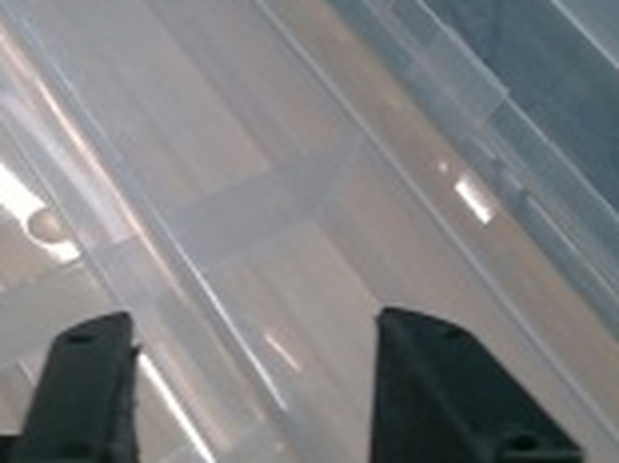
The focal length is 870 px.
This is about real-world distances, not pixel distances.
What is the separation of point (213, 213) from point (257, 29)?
0.098m

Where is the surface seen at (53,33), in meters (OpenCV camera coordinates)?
(-0.100, -0.077, 0.335)

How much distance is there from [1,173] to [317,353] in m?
0.124

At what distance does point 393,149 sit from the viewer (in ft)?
1.163

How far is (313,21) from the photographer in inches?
15.03

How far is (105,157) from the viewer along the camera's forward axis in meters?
0.308

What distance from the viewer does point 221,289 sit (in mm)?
292

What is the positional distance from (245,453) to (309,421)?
25 millimetres

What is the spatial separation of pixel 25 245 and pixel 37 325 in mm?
30

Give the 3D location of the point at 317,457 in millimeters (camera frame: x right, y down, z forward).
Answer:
(2, 71, 271)

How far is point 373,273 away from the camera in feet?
1.042

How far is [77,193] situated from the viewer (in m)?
0.296

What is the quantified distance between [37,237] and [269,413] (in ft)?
0.316

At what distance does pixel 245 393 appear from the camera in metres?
0.274

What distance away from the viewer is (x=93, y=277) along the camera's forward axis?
28.0 centimetres

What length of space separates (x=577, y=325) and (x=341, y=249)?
3.63 inches

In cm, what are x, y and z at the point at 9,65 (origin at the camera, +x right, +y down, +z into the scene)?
(-11.2, -6.2, 31.8)

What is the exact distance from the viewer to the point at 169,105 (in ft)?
1.090
